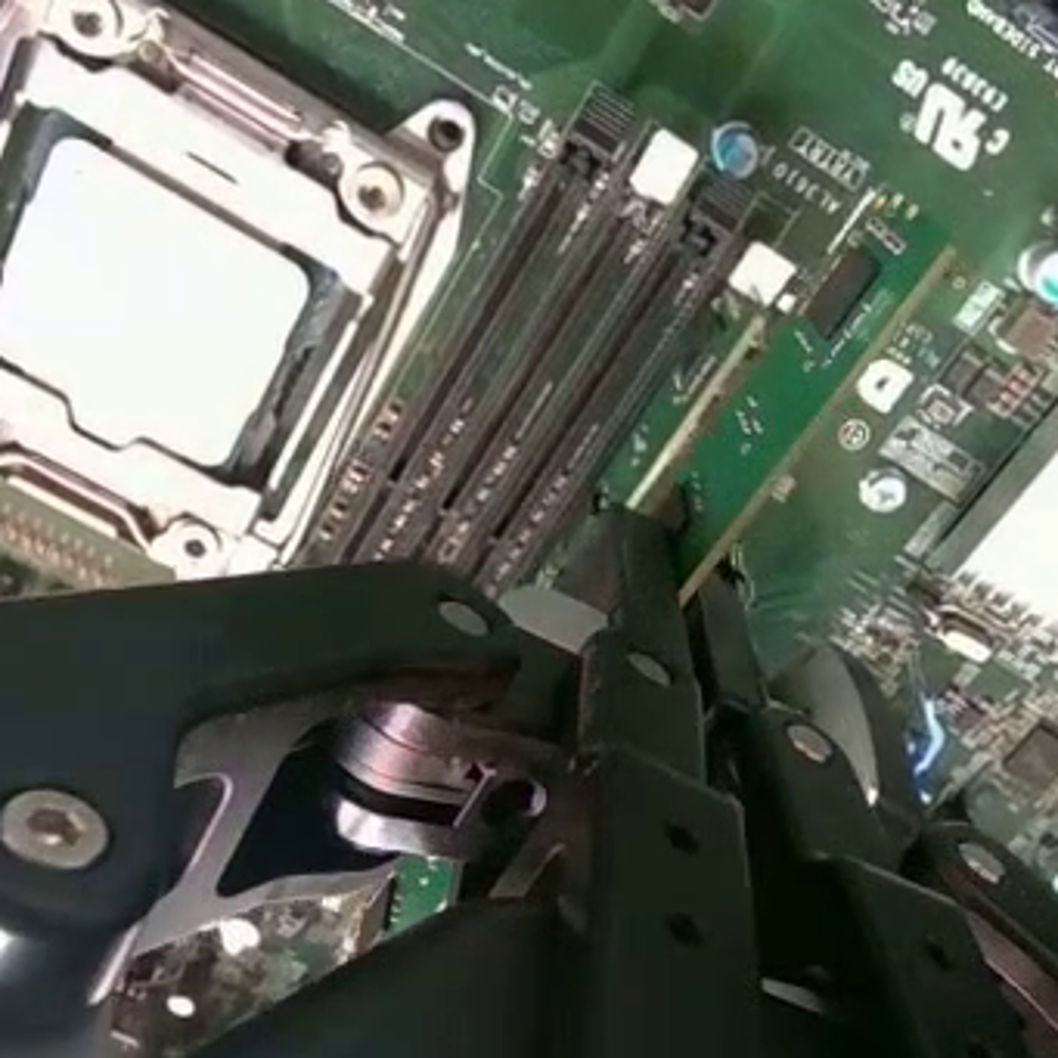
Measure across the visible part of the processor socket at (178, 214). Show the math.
Real size ≈ 8.2 cm
Edges: (61, 509), (243, 54)
Apparent size = √((243 - 61)² + (509 - 54)²) = 490 px
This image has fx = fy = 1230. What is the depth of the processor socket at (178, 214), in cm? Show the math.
Distance = focal length · real size / apparent size = 1230 · 8.2 / 490 = 20.6 cm
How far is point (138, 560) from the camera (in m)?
0.23
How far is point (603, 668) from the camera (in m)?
0.12
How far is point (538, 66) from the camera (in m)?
0.18
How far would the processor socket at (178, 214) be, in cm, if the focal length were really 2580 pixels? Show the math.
Distance = focal length · real size / apparent size = 2580 · 8.2 / 490 = 43.2 cm
